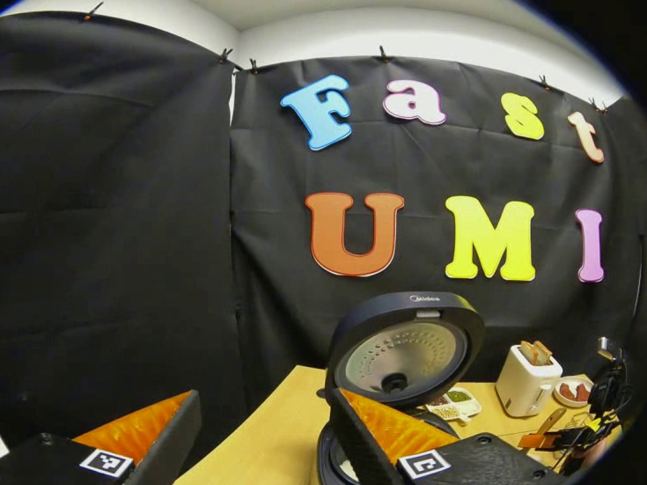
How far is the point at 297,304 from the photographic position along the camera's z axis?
0.90m

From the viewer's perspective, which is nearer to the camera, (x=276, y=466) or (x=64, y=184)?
(x=276, y=466)

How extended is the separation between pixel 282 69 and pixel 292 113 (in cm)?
26.5

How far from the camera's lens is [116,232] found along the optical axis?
1.879 ft

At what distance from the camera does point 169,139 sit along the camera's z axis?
70.0cm

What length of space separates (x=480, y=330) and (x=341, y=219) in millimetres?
639

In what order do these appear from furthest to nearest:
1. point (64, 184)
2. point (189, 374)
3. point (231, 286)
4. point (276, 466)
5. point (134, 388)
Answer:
point (231, 286) → point (189, 374) → point (134, 388) → point (64, 184) → point (276, 466)

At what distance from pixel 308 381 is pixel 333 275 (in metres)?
0.38

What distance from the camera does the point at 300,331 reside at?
89.1 cm

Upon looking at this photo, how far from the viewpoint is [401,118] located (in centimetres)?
85.6

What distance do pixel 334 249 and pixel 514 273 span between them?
2.011 feet

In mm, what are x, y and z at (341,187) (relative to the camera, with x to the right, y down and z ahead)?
(61, -202, 902)

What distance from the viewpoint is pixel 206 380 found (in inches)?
30.68

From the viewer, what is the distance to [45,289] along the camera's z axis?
1.291 feet

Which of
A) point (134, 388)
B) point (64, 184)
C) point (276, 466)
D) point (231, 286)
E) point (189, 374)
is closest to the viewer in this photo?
point (276, 466)

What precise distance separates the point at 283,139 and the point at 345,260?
52.9cm

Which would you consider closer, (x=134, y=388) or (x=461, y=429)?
(x=461, y=429)

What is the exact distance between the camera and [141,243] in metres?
0.63

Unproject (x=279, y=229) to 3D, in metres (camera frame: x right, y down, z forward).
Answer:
(-0.145, -0.051, 0.923)

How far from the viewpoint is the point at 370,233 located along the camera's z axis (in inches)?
34.49

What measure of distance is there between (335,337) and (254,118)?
96.4cm

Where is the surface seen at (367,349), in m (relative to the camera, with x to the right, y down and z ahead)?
(0.060, 0.152, 0.331)

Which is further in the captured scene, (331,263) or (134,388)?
(331,263)
